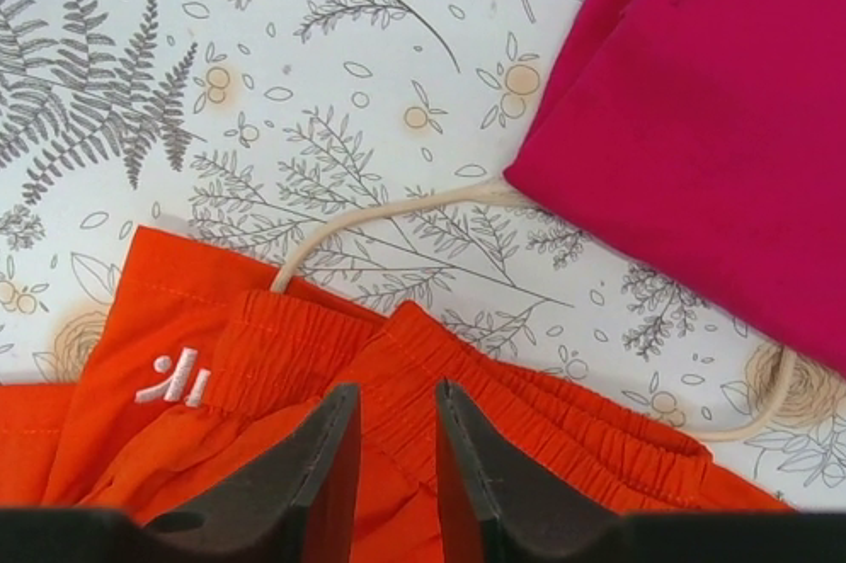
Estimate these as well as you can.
Question: To drag the magenta cloth at (748, 138) toward the middle of the image, which side of it do you hold, right or left?
a: right b: left
Answer: b: left

Question: Gust hitting the magenta cloth at (748, 138) on its centre-facing side: would it move left or right in the photo?
a: right b: left
Answer: a: right

Question: The orange cloth at (274, 351) would fall on which page of a book spread, left or right, if the image is printed as-is?
a: left b: right
Answer: a: left

Question: Poking the orange cloth at (274, 351) so it moves toward the image's vertical centre line: left or right side?
a: right b: left
Answer: b: left

